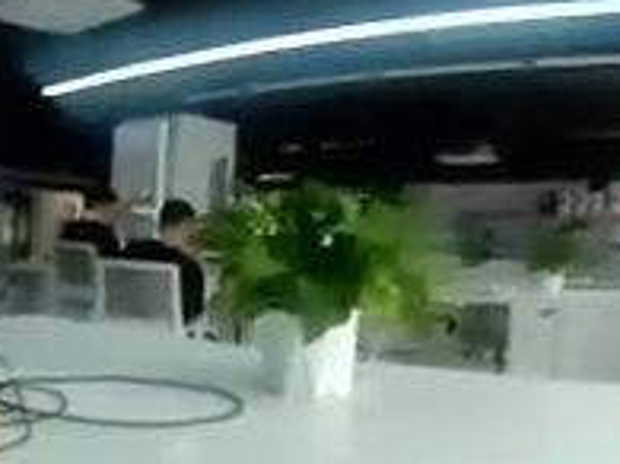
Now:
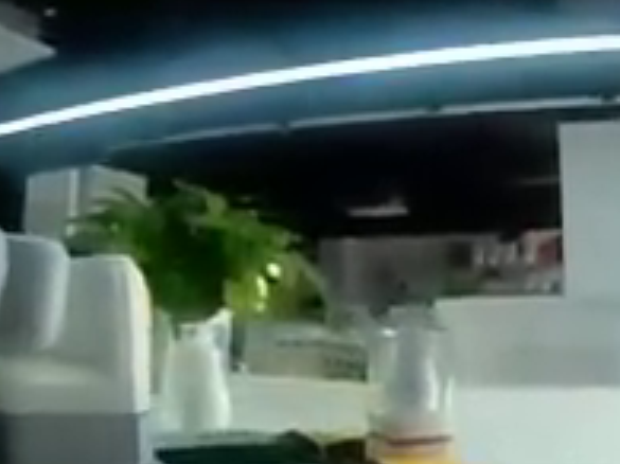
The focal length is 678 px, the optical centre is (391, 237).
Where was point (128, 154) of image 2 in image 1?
[218, 103]
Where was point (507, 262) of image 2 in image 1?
[595, 211]
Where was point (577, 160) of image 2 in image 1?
out of view
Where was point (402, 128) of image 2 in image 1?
[496, 80]
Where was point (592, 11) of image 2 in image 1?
out of view
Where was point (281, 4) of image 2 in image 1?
out of view
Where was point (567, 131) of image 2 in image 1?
out of view
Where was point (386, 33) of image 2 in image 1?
out of view
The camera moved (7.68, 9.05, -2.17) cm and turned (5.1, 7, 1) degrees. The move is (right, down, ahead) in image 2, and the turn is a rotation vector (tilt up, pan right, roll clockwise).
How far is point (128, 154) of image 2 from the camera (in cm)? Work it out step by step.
Same point in image 1: (218, 103)
Lens distortion: too large to triangulate
Depth ≈ 533.2 cm
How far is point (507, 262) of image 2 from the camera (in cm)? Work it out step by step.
Same point in image 1: (595, 211)
Lens distortion: too large to triangulate
Depth ≈ 553.2 cm
